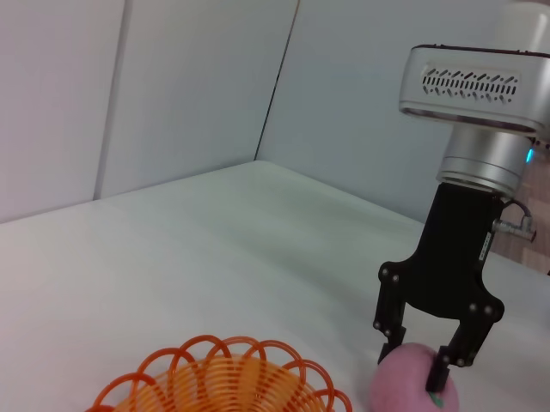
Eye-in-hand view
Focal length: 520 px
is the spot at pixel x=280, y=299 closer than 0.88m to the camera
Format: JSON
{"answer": true}
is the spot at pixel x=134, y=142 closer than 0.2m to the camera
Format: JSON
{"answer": false}
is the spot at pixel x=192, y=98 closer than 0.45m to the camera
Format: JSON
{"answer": false}
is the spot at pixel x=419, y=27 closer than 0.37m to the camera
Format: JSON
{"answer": false}
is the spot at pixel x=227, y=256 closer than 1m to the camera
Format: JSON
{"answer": true}
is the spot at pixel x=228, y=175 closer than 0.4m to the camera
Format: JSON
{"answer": false}
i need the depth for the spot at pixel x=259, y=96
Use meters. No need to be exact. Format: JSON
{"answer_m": 0.81}
